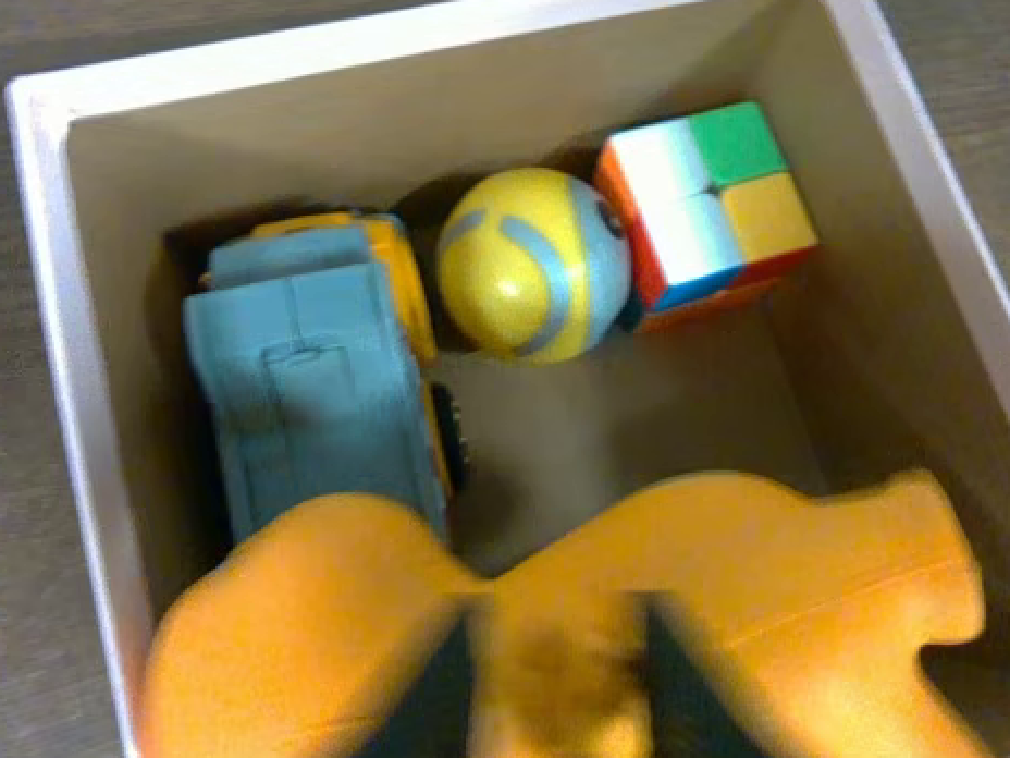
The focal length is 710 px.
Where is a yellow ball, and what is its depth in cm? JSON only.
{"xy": [532, 245], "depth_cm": 18.9}
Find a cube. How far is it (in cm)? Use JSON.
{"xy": [697, 184], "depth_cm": 20.8}
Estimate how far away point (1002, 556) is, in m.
0.166
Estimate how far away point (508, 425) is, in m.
0.237
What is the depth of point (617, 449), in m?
0.240
